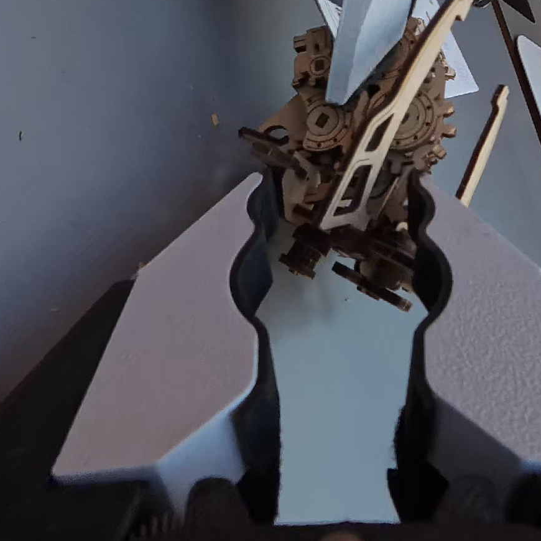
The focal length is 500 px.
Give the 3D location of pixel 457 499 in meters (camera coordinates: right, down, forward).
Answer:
(0.023, 0.026, 0.059)

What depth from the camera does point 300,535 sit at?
0.056 meters

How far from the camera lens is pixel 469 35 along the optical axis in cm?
33.9

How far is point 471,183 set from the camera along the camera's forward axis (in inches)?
5.87

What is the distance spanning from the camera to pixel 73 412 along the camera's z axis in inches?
3.05

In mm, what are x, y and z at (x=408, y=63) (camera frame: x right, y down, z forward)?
(37, -55, 122)

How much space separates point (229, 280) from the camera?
95 millimetres

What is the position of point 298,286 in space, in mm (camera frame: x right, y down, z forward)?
(12, 4, 177)

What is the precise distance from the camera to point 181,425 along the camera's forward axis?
7.3 centimetres

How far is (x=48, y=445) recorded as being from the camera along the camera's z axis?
7.4cm

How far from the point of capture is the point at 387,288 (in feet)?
0.462

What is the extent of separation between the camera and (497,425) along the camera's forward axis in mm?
66
